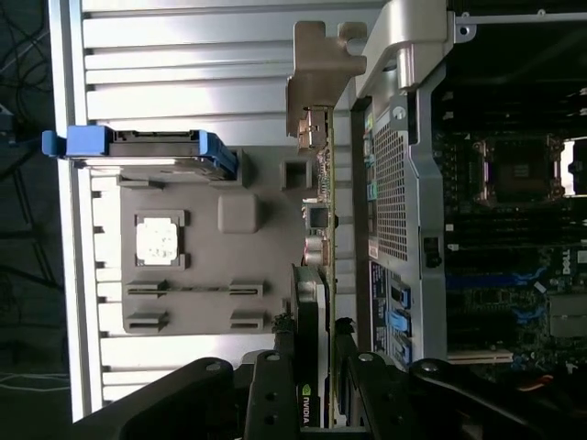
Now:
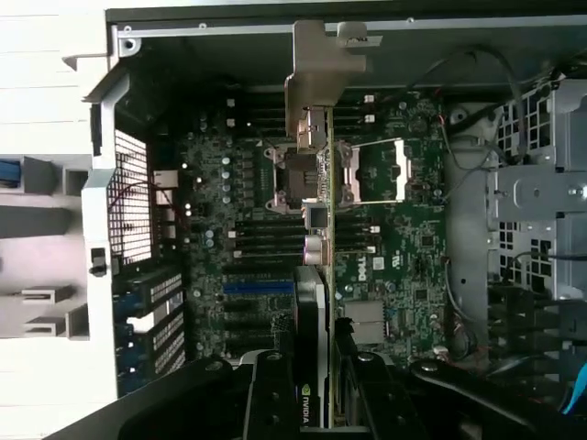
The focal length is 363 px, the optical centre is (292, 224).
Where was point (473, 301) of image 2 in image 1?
out of view
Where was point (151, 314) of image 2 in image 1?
hidden
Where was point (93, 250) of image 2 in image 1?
[425, 240]
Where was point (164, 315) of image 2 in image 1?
hidden
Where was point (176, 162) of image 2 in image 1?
hidden
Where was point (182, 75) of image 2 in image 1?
hidden
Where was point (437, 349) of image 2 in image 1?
out of view
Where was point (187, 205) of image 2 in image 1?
hidden
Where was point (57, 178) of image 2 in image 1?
[256, 170]
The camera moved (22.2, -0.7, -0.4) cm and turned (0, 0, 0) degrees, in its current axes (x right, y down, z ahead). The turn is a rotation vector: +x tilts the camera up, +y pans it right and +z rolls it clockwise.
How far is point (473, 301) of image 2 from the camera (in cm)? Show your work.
Match in image 1: out of view, so can't triangulate
Depth by eye: about 40.9 cm
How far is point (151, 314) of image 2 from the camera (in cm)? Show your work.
Match in image 1: hidden, so can't triangulate
Depth by eye: about 29.9 cm
